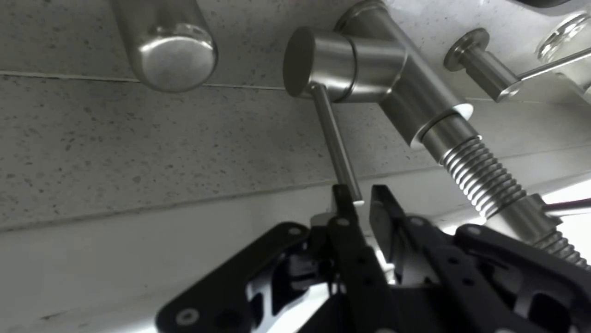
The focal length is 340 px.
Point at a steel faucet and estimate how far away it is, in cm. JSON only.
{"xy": [415, 101], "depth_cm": 22.6}
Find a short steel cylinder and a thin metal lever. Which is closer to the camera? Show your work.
Short steel cylinder: at (177, 60), depth ≈ 15.9 cm
Thin metal lever: at (334, 138), depth ≈ 18.6 cm
Comparison: 15.9 < 18.6
Answer: short steel cylinder
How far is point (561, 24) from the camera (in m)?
0.41
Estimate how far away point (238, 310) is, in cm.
8.5
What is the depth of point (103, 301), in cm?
14.8
